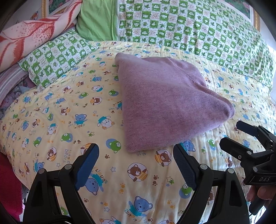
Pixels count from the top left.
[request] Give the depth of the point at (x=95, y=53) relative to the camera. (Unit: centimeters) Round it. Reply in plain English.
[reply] The distance from the camera to the point at (x=95, y=53) is 41 centimeters.
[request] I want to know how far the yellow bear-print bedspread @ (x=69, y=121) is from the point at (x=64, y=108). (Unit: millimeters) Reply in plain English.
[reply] A straight line from the yellow bear-print bedspread @ (x=69, y=121) to the point at (x=64, y=108) would be 56 millimeters long.
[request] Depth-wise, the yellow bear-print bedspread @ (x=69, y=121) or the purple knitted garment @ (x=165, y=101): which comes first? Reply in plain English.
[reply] Of the yellow bear-print bedspread @ (x=69, y=121) and the purple knitted garment @ (x=165, y=101), nearest the camera position is the purple knitted garment.
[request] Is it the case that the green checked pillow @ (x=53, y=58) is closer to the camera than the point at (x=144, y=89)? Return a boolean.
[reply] False
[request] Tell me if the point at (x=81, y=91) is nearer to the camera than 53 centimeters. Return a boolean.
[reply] True
